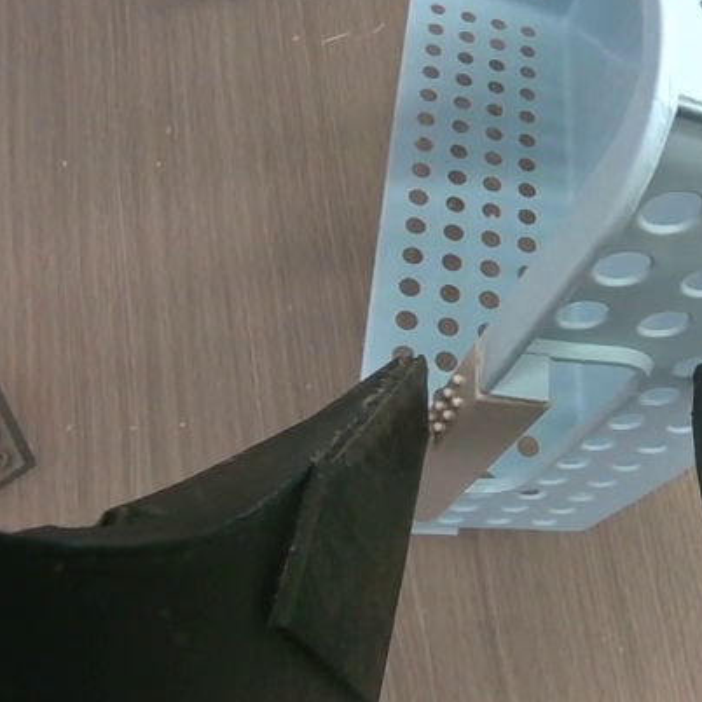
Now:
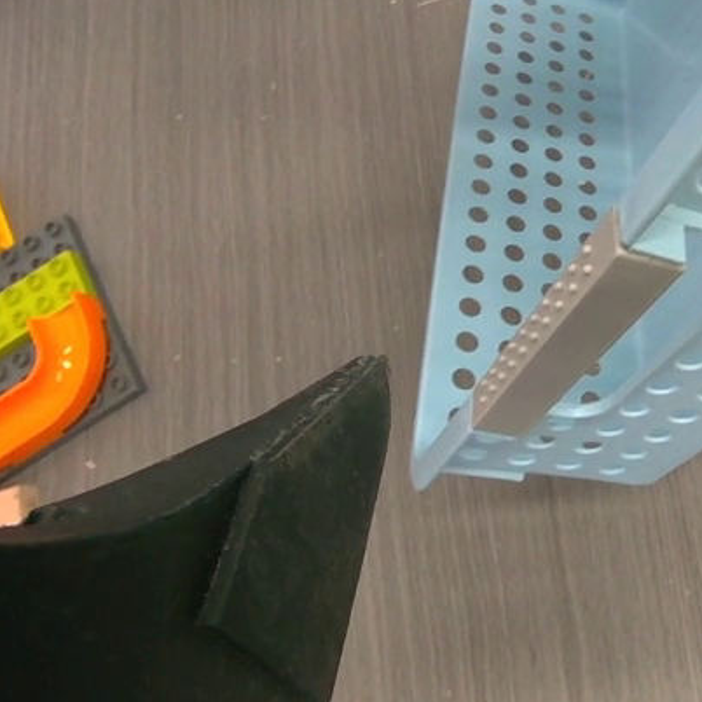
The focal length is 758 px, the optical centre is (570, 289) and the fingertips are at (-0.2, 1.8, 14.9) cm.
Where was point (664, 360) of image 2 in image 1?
[570, 444]
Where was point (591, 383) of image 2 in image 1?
[493, 475]
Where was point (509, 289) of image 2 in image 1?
[444, 333]
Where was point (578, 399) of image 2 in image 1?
[487, 483]
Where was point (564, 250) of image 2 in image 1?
[502, 287]
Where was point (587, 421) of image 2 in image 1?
[505, 492]
